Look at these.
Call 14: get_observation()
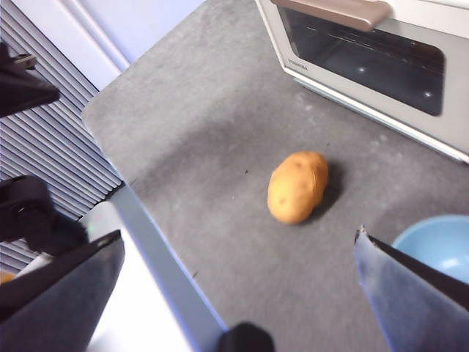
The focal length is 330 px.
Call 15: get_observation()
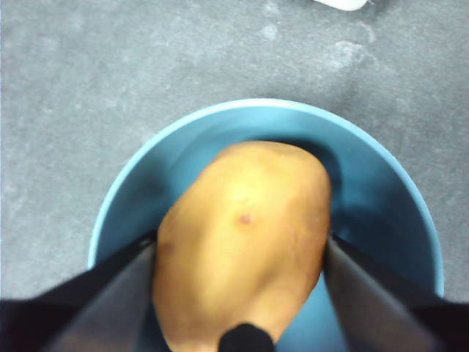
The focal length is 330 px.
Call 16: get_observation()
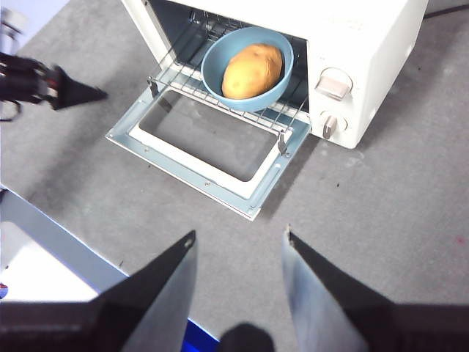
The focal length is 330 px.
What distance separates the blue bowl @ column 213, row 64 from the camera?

44.8 cm

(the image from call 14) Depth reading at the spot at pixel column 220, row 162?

51.9 cm

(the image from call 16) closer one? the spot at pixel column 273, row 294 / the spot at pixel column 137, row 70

the spot at pixel column 273, row 294

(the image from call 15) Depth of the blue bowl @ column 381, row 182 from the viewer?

12.5 cm

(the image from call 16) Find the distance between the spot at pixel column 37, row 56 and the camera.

74.3 cm

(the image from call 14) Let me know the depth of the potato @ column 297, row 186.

37.9 cm

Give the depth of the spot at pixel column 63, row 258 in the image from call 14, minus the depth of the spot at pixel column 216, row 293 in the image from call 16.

-33.9 cm

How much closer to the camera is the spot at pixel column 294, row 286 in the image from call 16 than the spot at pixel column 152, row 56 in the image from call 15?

7.7 cm

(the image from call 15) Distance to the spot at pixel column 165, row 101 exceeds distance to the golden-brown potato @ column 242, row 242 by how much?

8.7 cm

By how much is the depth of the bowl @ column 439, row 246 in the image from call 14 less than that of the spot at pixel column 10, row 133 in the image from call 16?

33.4 cm

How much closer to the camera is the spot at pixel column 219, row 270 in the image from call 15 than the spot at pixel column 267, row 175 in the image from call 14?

37.5 cm

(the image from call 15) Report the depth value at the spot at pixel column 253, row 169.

10.9 cm

